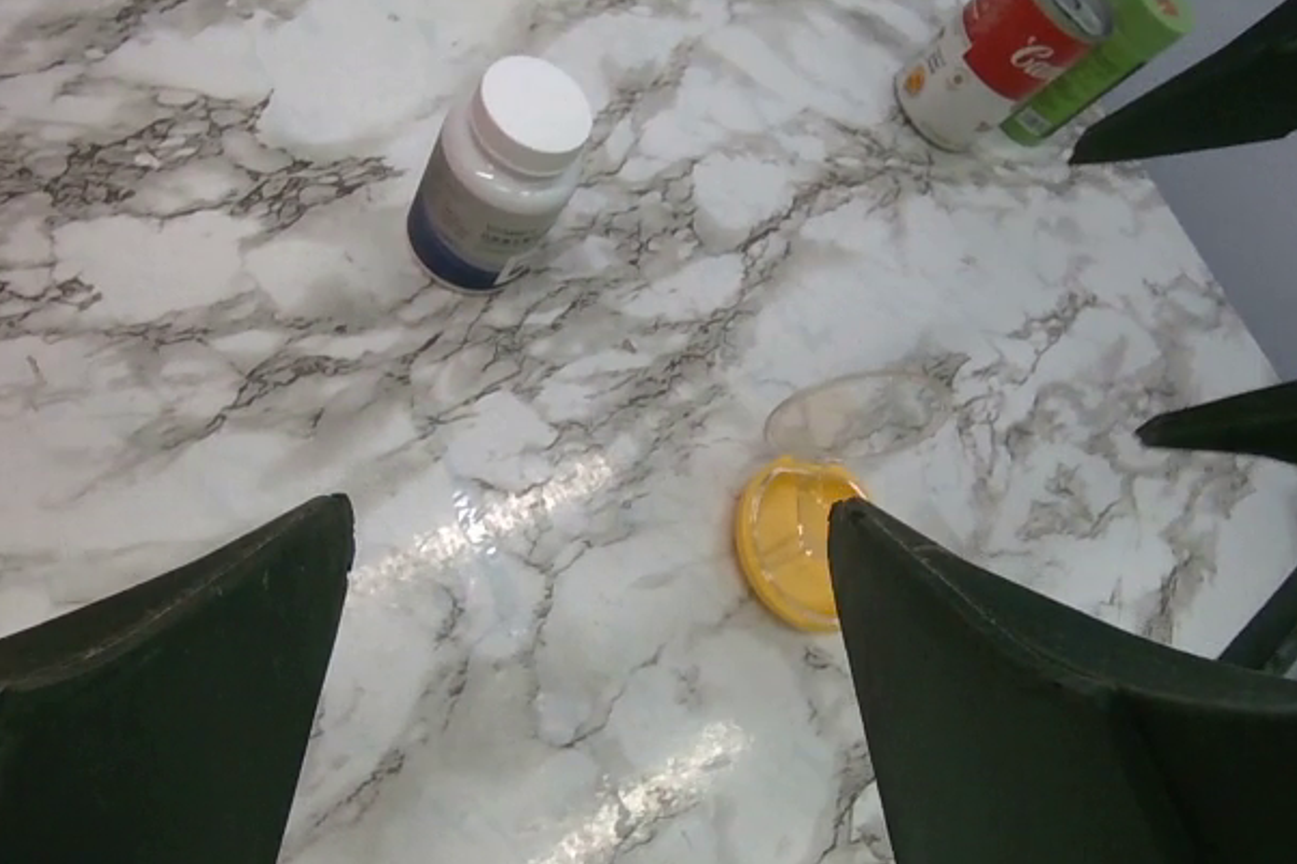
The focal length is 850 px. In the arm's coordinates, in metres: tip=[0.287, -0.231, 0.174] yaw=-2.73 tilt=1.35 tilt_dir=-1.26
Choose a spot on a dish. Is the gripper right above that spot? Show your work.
Dish: at (796, 544)
Going straight down, the gripper lands at: (404, 661)
Gap right in the picture ≈ 0.155 m
Gap up in the picture ≈ 0.059 m
Picture right, in the arm's axes = (cos(yaw), sin(yaw)) = (cos(-2.73), sin(-2.73)) = (-0.916, -0.400)
Picture up, in the arm's axes = (-sin(yaw), cos(yaw)) = (0.400, -0.916)
Move = gap right × picture right + gap up × picture up = 0.155 × (-0.916, -0.400) + 0.059 × (0.400, -0.916) = (-0.118, -0.116) m
Goal = tip + move = (0.287, -0.231) + (-0.118, -0.116) = (0.169, -0.347) m
Length of the move = √((-0.118)² + (-0.116)²) = 0.165 m
Lined up (within 0.02 m)? 0.165 ≥ 0.02, so no
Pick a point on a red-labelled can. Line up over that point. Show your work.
Red-labelled can: at (996, 44)
Going straight down, the gripper lands at: (404, 661)
Gap right in the picture ≈ 0.263 m
Gap up in the picture ≈ 0.333 m
Picture right, in the arm's axes = (cos(yaw), sin(yaw)) = (cos(-2.73), sin(-2.73)) = (-0.916, -0.400)
Picture up, in the arm's axes = (-sin(yaw), cos(yaw)) = (0.400, -0.916)
Move = gap right × picture right + gap up × picture up = 0.263 × (-0.916, -0.400) + 0.333 × (0.400, -0.916) = (-0.108, -0.410) m
Goal = tip + move = (0.287, -0.231) + (-0.108, -0.410) = (0.179, -0.641) m
Length of the move = √((-0.108)² + (-0.410)²) = 0.424 m
Lined up to begin with (within 0.02 m)? 0.424 ≥ 0.02, so no
